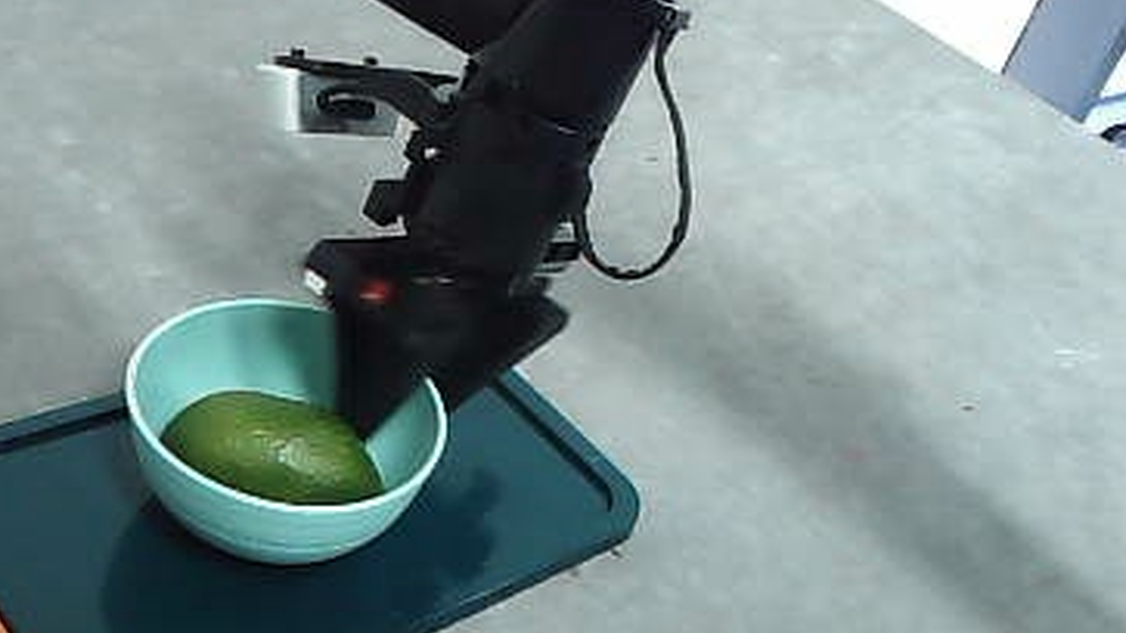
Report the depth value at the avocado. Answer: 515mm
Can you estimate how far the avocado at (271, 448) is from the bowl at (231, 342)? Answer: 59mm
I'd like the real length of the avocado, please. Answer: 79mm
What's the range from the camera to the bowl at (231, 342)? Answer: 550mm
